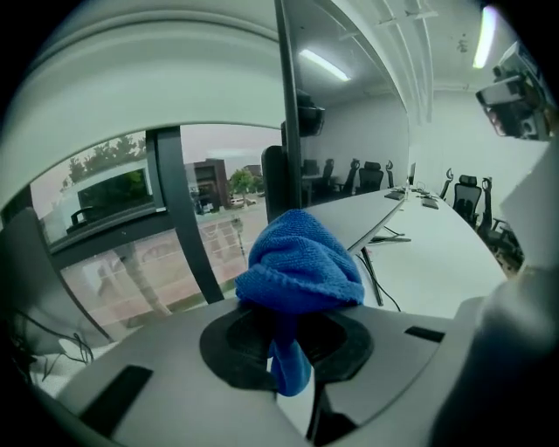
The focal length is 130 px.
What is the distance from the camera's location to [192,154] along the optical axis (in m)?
0.382

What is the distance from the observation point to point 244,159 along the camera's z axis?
53.6 centimetres

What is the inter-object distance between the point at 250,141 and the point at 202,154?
0.212 meters

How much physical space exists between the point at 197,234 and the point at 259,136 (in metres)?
0.475

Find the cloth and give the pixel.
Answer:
(301, 263)

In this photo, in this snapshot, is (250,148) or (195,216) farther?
(250,148)

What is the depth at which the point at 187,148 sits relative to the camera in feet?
1.172

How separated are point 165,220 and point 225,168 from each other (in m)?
0.305

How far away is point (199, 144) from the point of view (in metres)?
0.387

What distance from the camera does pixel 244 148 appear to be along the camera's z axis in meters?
0.520

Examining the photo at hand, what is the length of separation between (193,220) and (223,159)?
0.880 feet

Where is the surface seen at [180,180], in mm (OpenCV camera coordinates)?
(-335, -149, 363)

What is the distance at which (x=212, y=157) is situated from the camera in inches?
17.63

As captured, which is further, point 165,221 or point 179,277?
point 179,277

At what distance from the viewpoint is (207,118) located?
32.8cm

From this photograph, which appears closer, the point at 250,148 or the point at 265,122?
the point at 265,122

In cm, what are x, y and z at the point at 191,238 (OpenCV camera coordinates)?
(-33.0, 5.1, 43.1)

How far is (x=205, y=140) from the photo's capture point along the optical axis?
0.397 m
